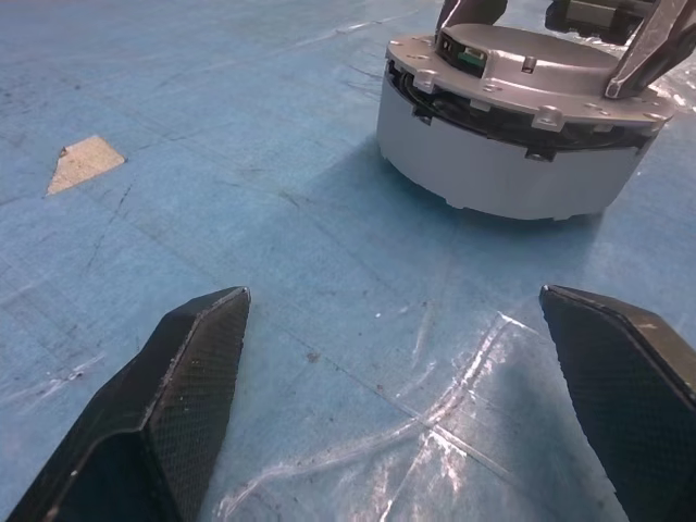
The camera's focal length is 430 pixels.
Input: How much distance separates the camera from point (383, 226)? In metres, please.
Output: Roughly 0.145 metres from the viewpoint.
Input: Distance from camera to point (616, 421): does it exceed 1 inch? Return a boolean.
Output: True
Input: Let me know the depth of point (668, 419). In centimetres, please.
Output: Approximately 6.2 centimetres.
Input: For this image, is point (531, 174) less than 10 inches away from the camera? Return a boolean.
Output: True
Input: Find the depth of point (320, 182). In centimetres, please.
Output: Its depth is about 16.1 centimetres.
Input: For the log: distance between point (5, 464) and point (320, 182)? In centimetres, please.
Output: 11.8 centimetres or so.
